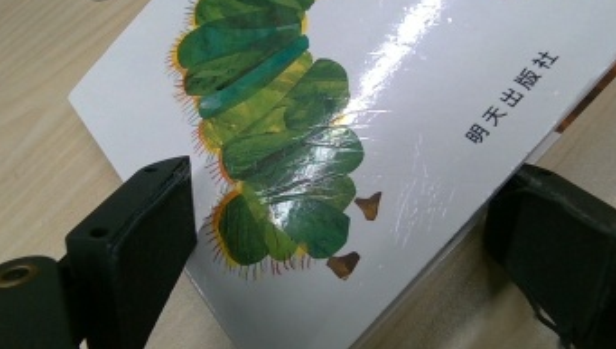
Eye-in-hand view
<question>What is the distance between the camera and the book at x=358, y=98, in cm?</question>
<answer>9 centimetres.</answer>
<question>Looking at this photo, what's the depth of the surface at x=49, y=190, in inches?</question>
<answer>6 inches.</answer>
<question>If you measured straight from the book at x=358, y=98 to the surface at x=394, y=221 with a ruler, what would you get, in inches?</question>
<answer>1 inch.</answer>
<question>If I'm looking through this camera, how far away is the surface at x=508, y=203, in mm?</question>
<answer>82 millimetres.</answer>
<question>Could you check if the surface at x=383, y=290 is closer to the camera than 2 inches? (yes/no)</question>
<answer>No.</answer>
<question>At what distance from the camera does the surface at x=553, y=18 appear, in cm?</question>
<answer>8 centimetres.</answer>
